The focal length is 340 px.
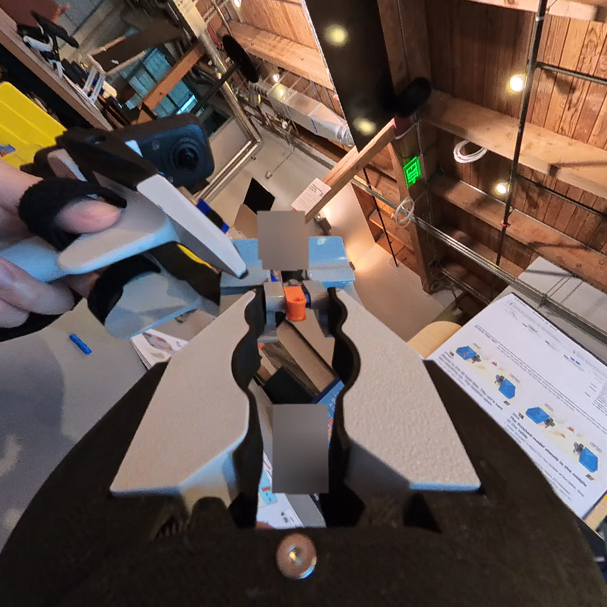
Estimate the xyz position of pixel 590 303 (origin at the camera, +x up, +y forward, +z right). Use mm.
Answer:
(-17, 4096, 3450)

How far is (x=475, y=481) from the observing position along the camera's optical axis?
0.062m

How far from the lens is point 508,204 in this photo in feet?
11.288

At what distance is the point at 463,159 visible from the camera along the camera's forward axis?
3549 mm

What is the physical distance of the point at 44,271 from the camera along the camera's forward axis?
0.179m

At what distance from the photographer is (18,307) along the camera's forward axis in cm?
17.4

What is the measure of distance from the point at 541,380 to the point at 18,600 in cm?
65.2

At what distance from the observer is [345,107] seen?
3.339 metres

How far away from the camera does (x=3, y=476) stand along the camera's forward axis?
18.0cm

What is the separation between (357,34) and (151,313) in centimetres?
362.4

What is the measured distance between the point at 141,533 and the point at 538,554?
6.4 centimetres

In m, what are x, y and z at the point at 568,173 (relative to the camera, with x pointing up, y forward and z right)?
(1.077, 2.926, 2.230)

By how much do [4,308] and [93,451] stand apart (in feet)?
0.486

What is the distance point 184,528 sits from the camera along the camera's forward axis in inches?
2.47

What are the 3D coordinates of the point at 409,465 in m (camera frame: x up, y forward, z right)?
(-0.032, 0.065, 0.021)

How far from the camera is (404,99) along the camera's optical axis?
3441 mm
